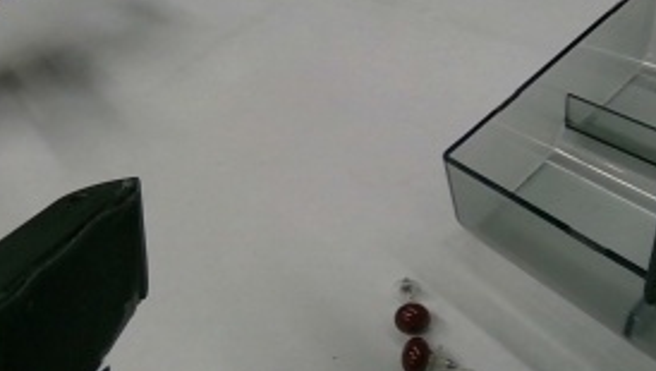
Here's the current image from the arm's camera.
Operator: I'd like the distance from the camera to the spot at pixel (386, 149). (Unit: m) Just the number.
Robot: 0.226
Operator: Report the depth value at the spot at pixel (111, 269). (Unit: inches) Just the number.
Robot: 3.0
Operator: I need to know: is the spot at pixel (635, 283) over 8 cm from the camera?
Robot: Yes
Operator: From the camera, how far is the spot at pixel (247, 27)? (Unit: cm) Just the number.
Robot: 33.4
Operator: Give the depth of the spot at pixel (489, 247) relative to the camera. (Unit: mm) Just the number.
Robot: 181
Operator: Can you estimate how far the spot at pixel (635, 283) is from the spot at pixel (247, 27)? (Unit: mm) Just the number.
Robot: 278
